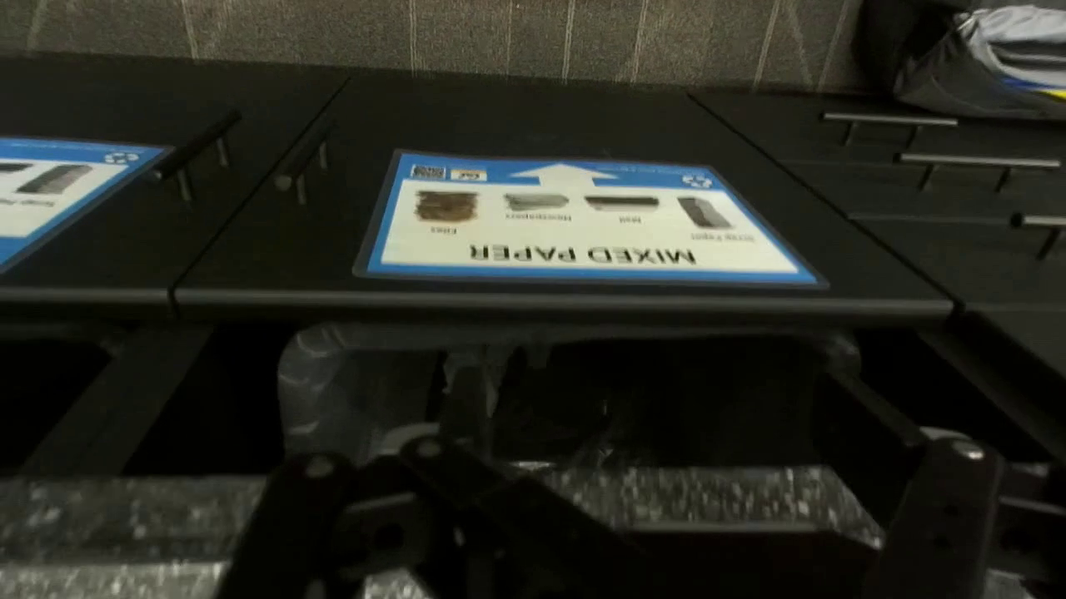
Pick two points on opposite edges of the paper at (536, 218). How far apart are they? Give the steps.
True span ~ 28.2 cm
Edges: (380, 213), (765, 226)
Span in the image = sqrt((765 - 380)**2 + (226 - 213)**2) = 385 px
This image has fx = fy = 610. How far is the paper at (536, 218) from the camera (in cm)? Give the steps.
Distance = focal length * true span / span in the image = 610 * 28.2 / 385 = 44.7 cm
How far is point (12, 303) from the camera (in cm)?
31.8
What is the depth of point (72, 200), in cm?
40.8
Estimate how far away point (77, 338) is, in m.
0.335
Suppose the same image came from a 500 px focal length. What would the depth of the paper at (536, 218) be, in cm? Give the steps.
Distance = focal length * true span / span in the image = 500 * 28.2 / 385 = 36.6 cm
